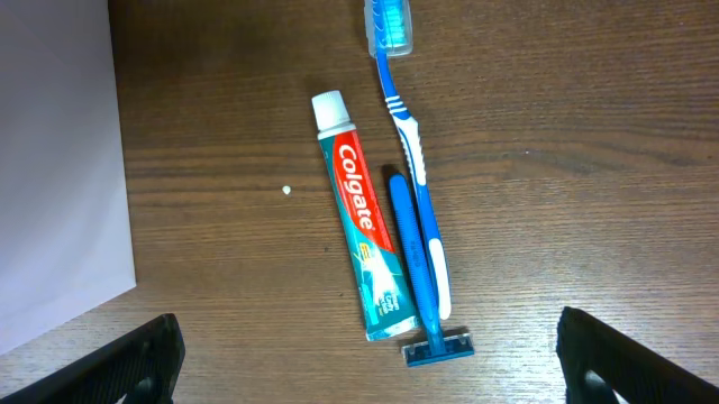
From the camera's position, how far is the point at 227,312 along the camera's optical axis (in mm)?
233

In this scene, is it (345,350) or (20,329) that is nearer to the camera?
(20,329)

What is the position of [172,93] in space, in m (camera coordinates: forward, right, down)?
(0.220, -0.112, -0.065)

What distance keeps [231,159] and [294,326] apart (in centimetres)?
11.1

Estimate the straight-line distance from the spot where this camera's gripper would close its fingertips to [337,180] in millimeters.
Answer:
113

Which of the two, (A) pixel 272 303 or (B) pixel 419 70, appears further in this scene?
(A) pixel 272 303

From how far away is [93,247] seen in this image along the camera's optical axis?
0.186 m

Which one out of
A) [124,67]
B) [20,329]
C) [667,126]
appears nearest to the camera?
[20,329]

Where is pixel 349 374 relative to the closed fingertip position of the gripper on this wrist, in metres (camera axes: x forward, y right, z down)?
(0.135, -0.004, 0.075)

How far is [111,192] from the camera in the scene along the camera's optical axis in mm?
205

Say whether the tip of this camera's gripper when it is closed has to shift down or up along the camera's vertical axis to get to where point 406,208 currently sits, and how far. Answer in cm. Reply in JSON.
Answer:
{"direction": "up", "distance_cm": 3.1}

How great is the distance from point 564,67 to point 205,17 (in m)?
0.207

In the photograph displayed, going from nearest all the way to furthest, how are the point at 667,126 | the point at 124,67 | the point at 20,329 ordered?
the point at 20,329 → the point at 667,126 → the point at 124,67

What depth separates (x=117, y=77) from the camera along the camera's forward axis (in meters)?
0.221

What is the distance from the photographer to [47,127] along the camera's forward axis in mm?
167

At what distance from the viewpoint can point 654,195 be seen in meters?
0.202

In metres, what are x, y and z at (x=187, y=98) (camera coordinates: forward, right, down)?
(0.219, -0.102, -0.062)

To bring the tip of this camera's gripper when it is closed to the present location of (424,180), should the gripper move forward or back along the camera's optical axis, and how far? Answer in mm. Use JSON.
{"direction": "forward", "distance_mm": 107}

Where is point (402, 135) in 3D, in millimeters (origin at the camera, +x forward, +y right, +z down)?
(201, 26, -36)

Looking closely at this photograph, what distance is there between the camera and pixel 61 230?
168mm

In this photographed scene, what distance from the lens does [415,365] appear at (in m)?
0.217

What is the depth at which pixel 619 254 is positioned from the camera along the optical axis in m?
0.207

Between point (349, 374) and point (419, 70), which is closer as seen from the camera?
point (419, 70)

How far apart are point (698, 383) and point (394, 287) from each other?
153 millimetres

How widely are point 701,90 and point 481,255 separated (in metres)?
0.146

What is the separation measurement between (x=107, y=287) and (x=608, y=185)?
28.3cm

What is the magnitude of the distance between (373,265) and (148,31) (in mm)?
193
